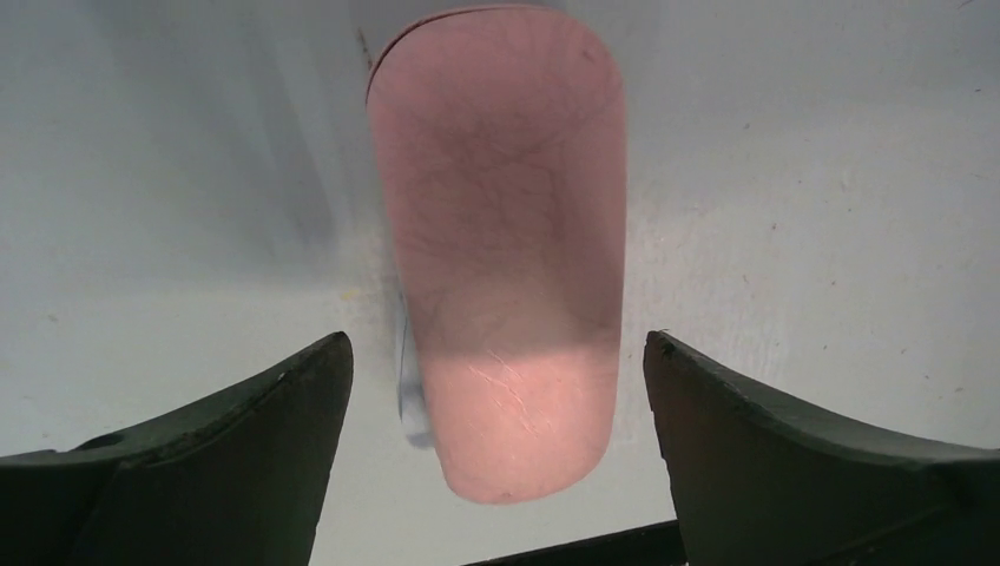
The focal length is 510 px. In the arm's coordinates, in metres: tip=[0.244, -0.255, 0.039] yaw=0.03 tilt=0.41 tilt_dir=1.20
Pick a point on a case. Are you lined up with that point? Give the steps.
Case: pixel (497, 237)
Going straight down, the gripper lands at: (497, 345)
Offset right in the picture ≈ 0.000 m
Offset up in the picture ≈ 0.037 m
Picture right, in the arm's axes = (cos(yaw), sin(yaw)) = (cos(0.03), sin(0.03)) = (1.000, 0.030)
Picture up, in the arm's axes = (-sin(yaw), cos(yaw)) = (-0.030, 1.000)
Move = offset right × picture right + offset up × picture up = 0.000 × (1.000, 0.030) + 0.037 × (-0.030, 1.000) = (-0.001, 0.037) m
New position = tip + move = (0.244, -0.255) + (-0.001, 0.037) = (0.243, -0.218) m
Distance to move = √((-0.001)² + 0.037²) = 0.037 m
Lined up (within 0.02 m)? 0.037 ≥ 0.02, so no
